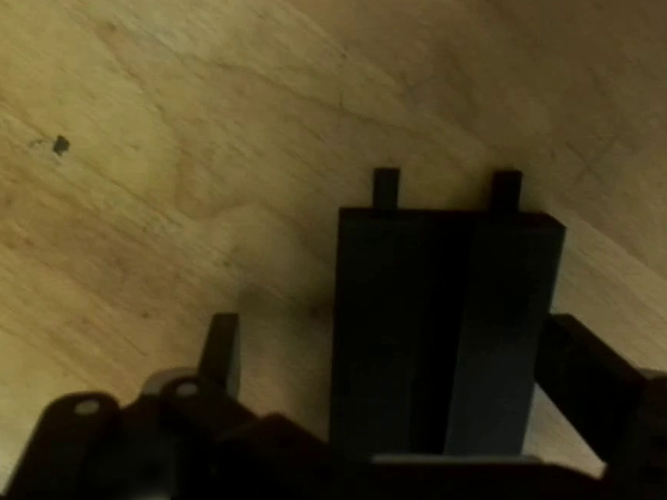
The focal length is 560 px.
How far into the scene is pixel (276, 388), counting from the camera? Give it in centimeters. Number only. 20.1
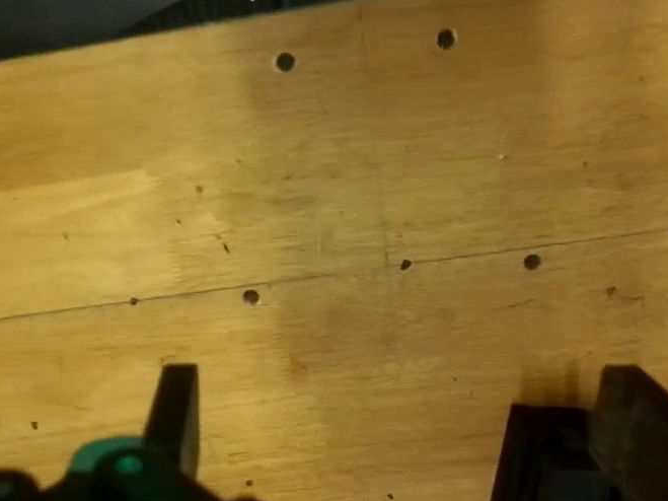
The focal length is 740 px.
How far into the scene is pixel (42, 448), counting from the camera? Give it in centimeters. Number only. 46.8
